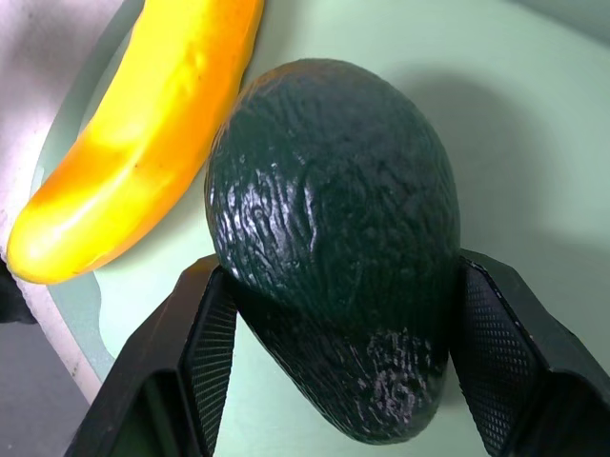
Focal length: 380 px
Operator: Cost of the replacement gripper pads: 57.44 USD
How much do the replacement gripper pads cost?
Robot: The replacement gripper pads cost 57.44 USD.
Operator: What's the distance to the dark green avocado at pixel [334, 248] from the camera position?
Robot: 2.6 inches.
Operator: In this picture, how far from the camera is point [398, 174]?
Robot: 2.6 inches.
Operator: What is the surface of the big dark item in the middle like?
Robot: It is glossy and wrinkled, with small bumps and creases all over.
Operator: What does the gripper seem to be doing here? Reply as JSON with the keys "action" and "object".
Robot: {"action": "grasping", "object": "dark green avocado"}
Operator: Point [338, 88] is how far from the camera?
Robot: 2.8 inches.
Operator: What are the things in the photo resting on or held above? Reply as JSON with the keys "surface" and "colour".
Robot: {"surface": "a smooth, flat board or tray", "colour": "pale green"}
